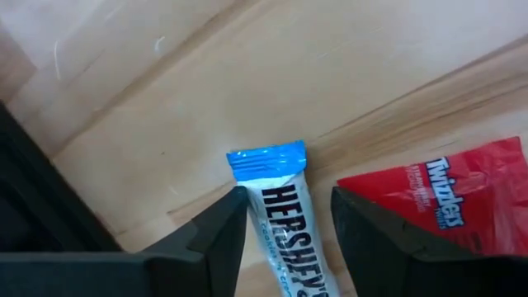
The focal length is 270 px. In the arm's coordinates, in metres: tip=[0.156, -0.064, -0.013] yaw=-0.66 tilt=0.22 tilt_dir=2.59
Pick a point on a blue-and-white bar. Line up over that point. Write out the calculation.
Blue-and-white bar: pixel (284, 227)
Where the gripper would land: (291, 197)
Offset right in the image: about -0.001 m
Offset up in the image: about -0.005 m
Image right, in the arm's axes = (cos(yaw), sin(yaw)) = (cos(-0.66), sin(-0.66)) = (0.790, -0.613)
Image up, in the arm's axes = (-sin(yaw), cos(yaw)) = (0.613, 0.790)
Move = offset right * image right + offset up * image up = -0.001 * (0.790, -0.613) + (-0.005) * (0.613, 0.790) = (-0.004, -0.003) m
Goal = tip + move = (0.156, -0.064) + (-0.004, -0.003) = (0.152, -0.067) m
Distance to move = sqrt((-0.004)^2 + (-0.003)^2) = 0.005 m
Already lined up (within 0.02 m)? 0.005 < 0.02, so yes
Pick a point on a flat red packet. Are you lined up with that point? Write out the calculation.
Flat red packet: pixel (462, 202)
Where the gripper would land: (291, 197)
Offset right in the image: about 0.060 m
Offset up in the image: about 0.007 m
Image right, in the arm's axes = (cos(yaw), sin(yaw)) = (cos(-0.66), sin(-0.66)) = (0.790, -0.613)
Image up, in the arm's axes = (-sin(yaw), cos(yaw)) = (0.613, 0.790)
Move = offset right * image right + offset up * image up = 0.060 * (0.790, -0.613) + 0.007 * (0.613, 0.790) = (0.052, -0.031) m
Goal = tip + move = (0.156, -0.064) + (0.052, -0.031) = (0.208, -0.095) m
Distance to move = sqrt(0.052^2 + (-0.031)^2) = 0.061 m
Lined up (within 0.02 m)? 0.061 >= 0.02, so no
